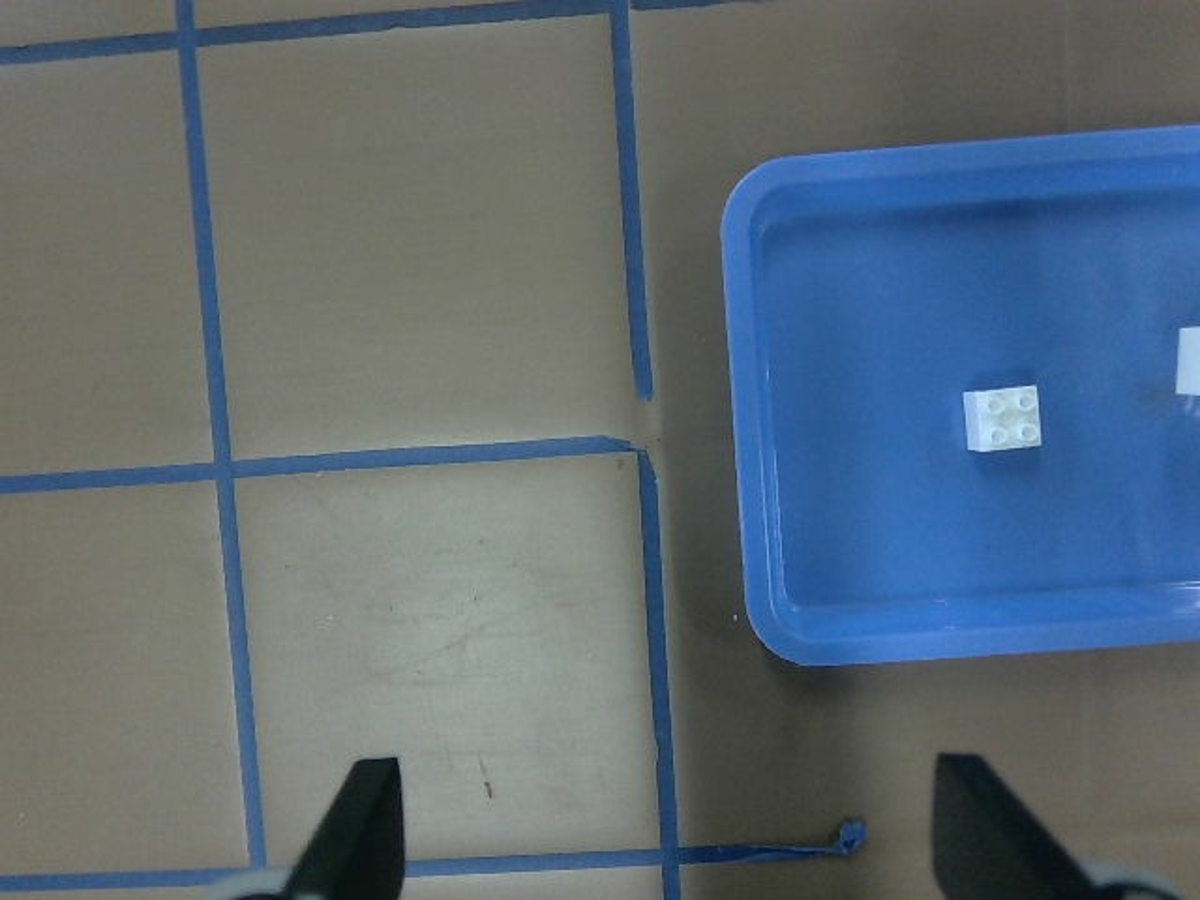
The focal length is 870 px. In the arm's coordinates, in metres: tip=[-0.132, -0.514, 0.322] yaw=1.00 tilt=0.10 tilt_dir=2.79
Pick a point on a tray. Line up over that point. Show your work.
Tray: pixel (880, 338)
Where the gripper would land: (645, 544)
Offset right in the picture ~ 0.132 m
Offset up in the picture ~ 0.113 m
Picture right, in the arm's axes = (cos(yaw), sin(yaw)) = (cos(1.00), sin(1.00)) = (0.540, 0.841)
Picture up, in the arm's axes = (-sin(yaw), cos(yaw)) = (-0.841, 0.540)
Move = offset right * picture right + offset up * picture up = 0.132 * (0.540, 0.841) + 0.113 * (-0.841, 0.540) = (-0.024, 0.172) m
New position = tip + move = (-0.132, -0.514) + (-0.024, 0.172) = (-0.156, -0.342) m
Distance to move = sqrt((-0.024)**2 + 0.172**2) = 0.174 m
Lined up already (within 0.02 m)? 0.174 >= 0.02, so no
